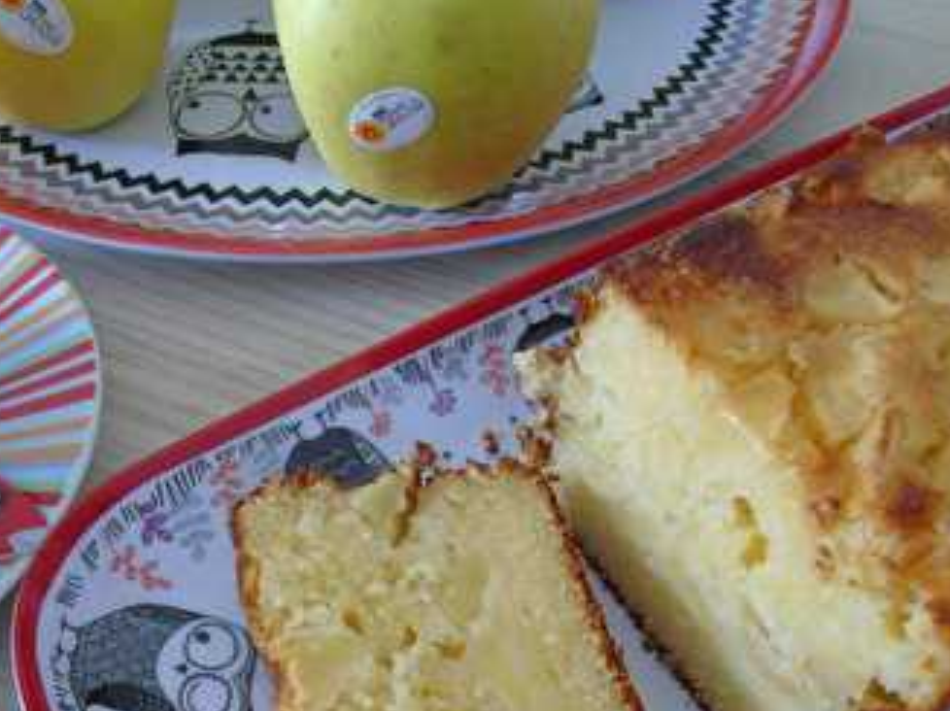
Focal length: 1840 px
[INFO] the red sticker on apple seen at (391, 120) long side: 0.02 m.
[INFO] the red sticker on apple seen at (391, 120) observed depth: 0.43 m.
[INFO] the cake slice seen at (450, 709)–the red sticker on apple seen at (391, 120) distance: 0.15 m.
